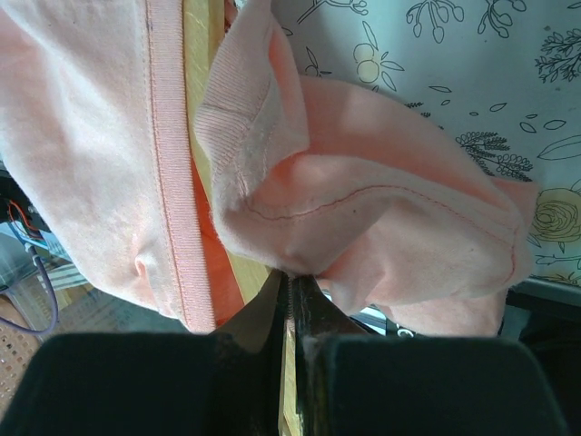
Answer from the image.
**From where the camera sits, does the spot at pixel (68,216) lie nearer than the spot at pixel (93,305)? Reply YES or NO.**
YES

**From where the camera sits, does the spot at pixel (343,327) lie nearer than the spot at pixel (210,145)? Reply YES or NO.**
YES

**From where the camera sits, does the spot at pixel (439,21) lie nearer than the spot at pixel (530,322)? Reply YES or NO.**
YES

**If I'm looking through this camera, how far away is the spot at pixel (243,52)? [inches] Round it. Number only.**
5

